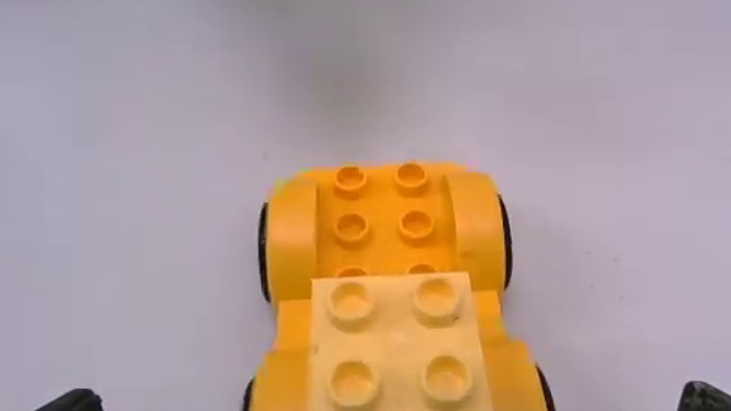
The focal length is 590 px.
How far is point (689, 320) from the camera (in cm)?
15.5
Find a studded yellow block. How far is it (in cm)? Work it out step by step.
Pixel: (410, 218)
Endpoints: (266, 236), (503, 224)
Size in pixels = √((503 − 266)² + (236 − 224)²) = 237 px
True size ≈ 5.5 cm
Distance from the camera = focal length × true size / size in pixels = 590 × 5.5 / 237 = 13.7 cm
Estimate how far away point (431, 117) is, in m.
0.205
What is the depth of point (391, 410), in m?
0.101
